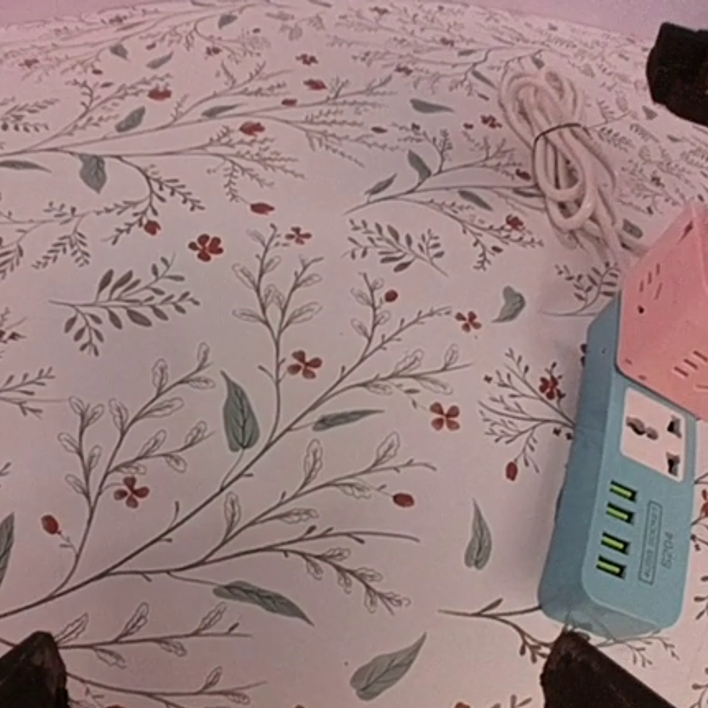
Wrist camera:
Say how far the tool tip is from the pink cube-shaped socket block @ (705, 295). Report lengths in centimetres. 18.1
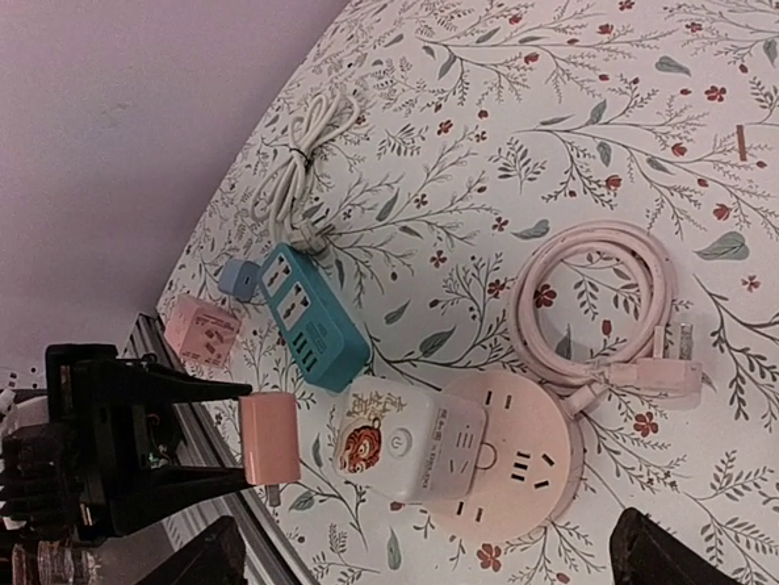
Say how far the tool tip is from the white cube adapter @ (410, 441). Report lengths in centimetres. 10.8
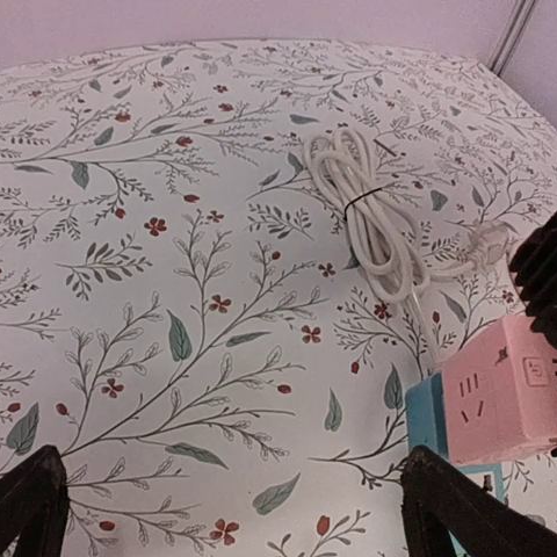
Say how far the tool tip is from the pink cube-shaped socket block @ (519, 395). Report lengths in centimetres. 12.2
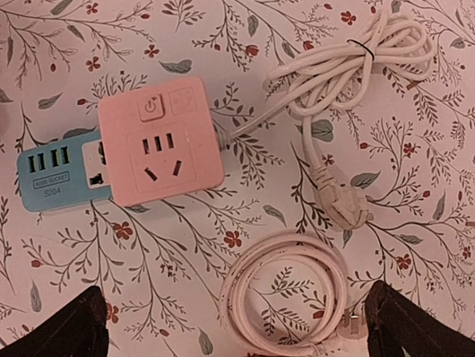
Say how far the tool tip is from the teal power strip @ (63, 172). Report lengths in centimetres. 17.0
